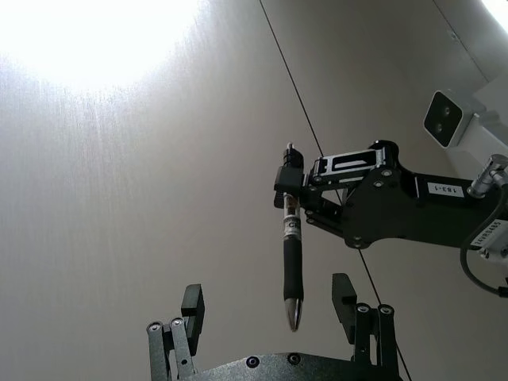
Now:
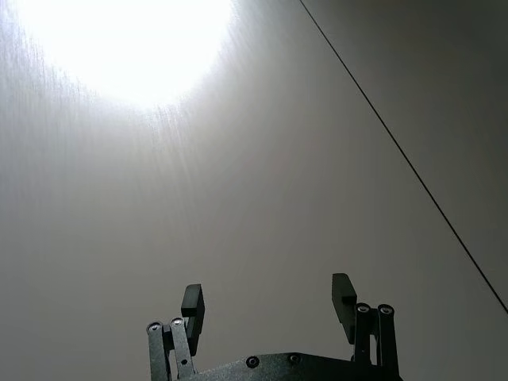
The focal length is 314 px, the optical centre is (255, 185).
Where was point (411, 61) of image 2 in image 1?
[344, 76]
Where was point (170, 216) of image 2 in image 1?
[68, 181]
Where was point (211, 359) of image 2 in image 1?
[88, 339]
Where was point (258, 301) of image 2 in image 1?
[153, 282]
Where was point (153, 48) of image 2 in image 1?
out of view
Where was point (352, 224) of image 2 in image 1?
[263, 217]
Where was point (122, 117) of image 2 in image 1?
[29, 61]
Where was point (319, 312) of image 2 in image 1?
[215, 299]
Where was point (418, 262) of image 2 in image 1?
[318, 260]
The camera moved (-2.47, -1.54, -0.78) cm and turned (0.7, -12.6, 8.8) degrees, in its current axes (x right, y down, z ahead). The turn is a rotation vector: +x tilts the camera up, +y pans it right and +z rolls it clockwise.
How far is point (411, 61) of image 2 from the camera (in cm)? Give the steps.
Match in image 1: (344, 76)
Lens distortion: small
Without the rotation = (344, 76) rotated by (-0.7, 12.6, -8.8) degrees = (404, 52)
Disparity in y = 52 - 61 = -9 px, too small to triangulate
Estimated depth: about 73.4 cm
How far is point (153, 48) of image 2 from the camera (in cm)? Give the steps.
Match in image 1: out of view, so can't triangulate
Estimated depth: about 65.0 cm
